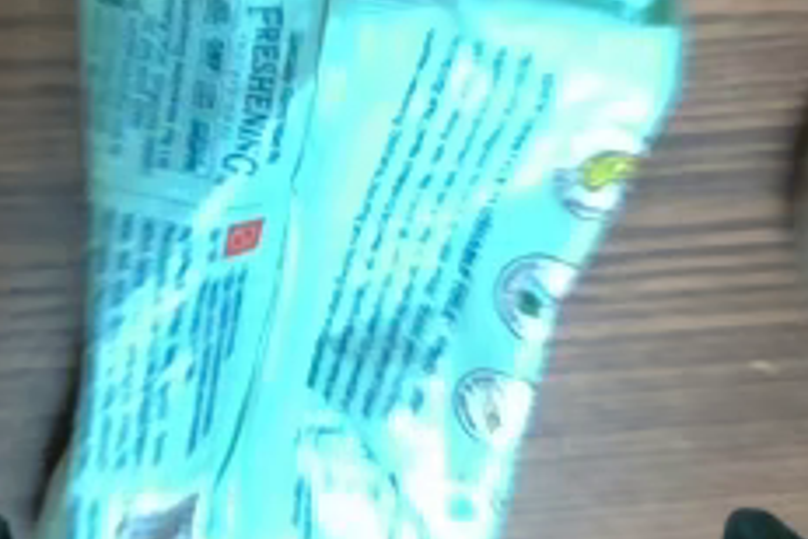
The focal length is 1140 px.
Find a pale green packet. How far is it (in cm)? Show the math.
Pixel: (383, 71)
Opposite edges: (91, 193), (584, 255)
Size in the image = √((584 - 91)² + (255 - 193)²) = 497 px
Real size ≈ 6.2 cm
Depth = focal length · real size / size in the image = 1140 · 6.2 / 497 = 14.2 cm
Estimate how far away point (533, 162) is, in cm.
13.9
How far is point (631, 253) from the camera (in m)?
0.180
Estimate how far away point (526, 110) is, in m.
0.136
